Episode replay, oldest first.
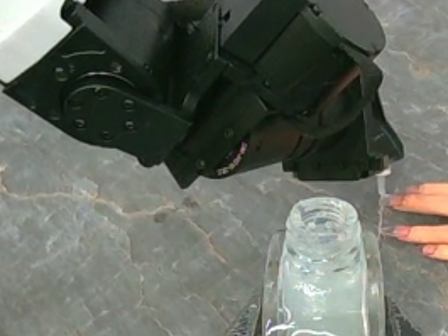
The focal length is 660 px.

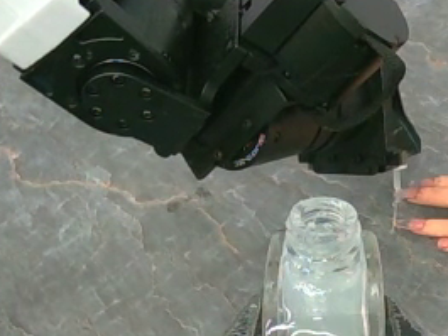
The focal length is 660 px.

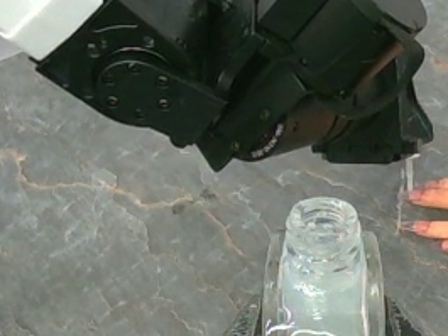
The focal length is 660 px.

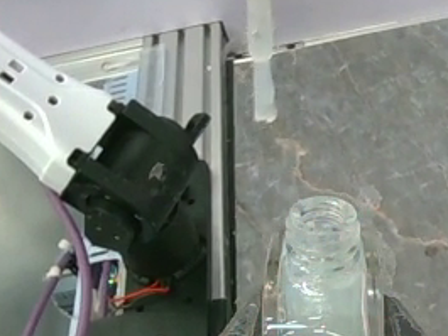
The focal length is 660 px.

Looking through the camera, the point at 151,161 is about 46.1 cm away.
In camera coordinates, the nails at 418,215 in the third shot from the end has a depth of 49.1 cm.
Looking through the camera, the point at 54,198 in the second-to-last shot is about 57.3 cm away.
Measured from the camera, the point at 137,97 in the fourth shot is 71.9 cm away.
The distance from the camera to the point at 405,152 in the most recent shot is 57.2 cm.
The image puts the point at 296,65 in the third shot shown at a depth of 31.5 cm.
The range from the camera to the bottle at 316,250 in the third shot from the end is 11.2 cm.
